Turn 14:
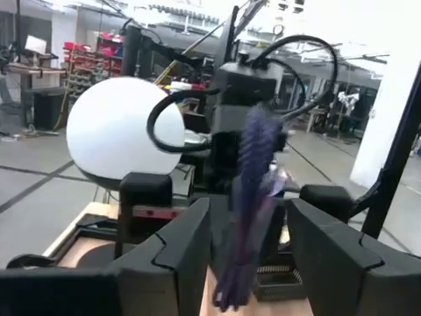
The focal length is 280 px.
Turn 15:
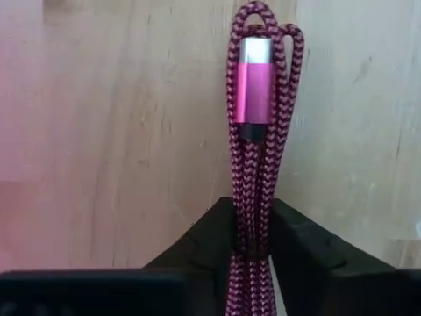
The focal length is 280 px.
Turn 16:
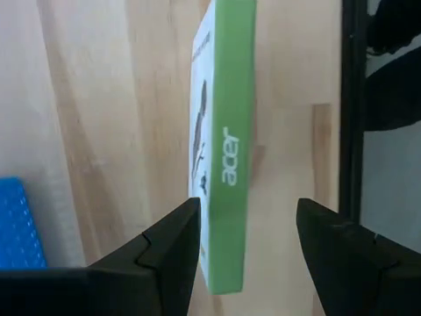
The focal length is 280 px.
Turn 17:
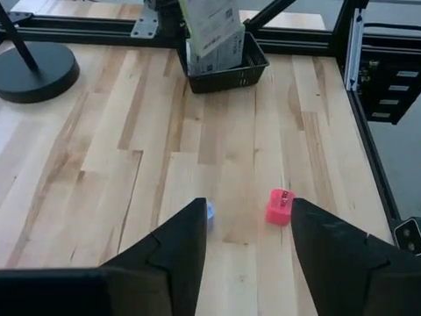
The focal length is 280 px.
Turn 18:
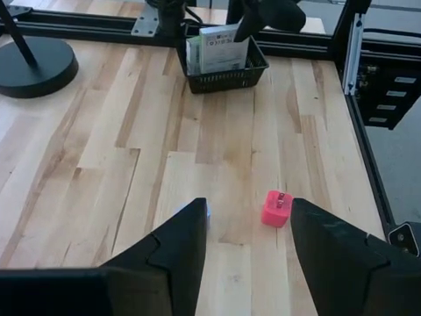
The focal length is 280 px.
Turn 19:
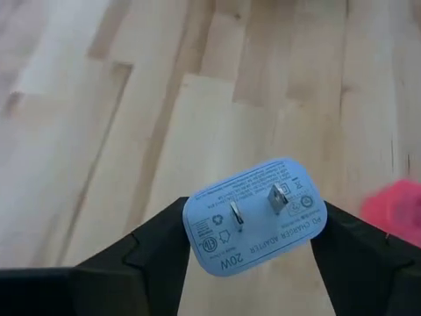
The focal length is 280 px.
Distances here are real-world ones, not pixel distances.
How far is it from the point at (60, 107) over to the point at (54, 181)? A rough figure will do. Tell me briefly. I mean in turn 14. I get 6 ft.
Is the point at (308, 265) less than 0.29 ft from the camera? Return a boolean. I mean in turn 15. True
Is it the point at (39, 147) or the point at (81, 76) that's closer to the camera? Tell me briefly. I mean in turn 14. The point at (39, 147).
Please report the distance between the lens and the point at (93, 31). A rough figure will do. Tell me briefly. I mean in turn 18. Estimated at 2 ft.
